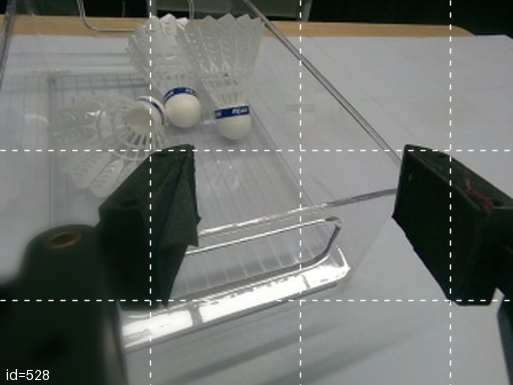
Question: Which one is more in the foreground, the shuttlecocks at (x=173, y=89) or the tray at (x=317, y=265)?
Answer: the tray

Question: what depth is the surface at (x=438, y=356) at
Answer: approximately 16.8 centimetres

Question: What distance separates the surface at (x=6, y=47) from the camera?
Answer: approximately 18.0 centimetres

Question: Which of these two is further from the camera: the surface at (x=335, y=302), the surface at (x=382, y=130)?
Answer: the surface at (x=382, y=130)

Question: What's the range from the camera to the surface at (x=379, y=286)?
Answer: approximately 19.4 centimetres

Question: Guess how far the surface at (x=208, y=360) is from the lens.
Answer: approximately 15.4 centimetres

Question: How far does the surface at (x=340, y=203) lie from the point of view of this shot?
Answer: approximately 13.0 centimetres

